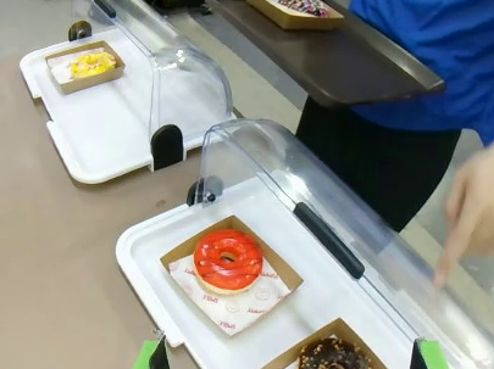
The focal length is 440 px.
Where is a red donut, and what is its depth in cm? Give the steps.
Location: (227, 256)
Edge pixels: (194, 261), (262, 261)
Apparent span = 262 − 194 = 68 px
True span ≈ 8.8 cm
Depth = focal length × true span / apparent span = 440 × 8.8 / 68 = 56.9 cm
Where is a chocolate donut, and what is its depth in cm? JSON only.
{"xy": [331, 356], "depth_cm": 50.3}
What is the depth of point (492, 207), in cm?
38.2
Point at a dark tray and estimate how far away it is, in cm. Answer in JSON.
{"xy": [349, 66], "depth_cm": 61.0}
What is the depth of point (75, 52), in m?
0.831
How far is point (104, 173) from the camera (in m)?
0.630
